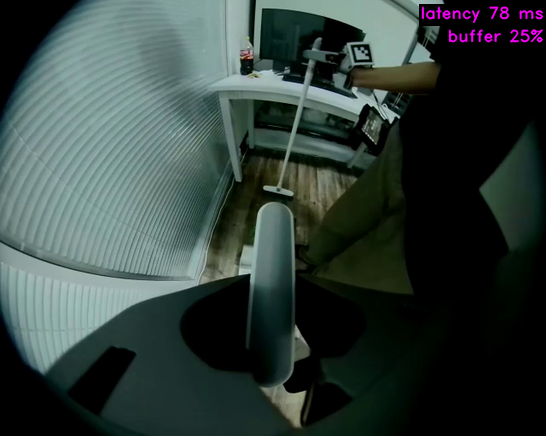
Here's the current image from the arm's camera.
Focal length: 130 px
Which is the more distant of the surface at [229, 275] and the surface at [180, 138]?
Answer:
surface at [229, 275]
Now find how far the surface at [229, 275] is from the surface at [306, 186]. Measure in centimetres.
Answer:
95.9
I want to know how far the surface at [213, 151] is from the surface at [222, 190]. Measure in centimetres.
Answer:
32.0
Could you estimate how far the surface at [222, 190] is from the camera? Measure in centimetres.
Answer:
98.0
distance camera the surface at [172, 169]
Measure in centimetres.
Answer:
44.3
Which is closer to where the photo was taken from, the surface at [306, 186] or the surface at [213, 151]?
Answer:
surface at [213, 151]
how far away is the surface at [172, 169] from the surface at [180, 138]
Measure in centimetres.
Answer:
14.1
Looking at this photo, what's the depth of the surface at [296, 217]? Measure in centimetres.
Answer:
98.4
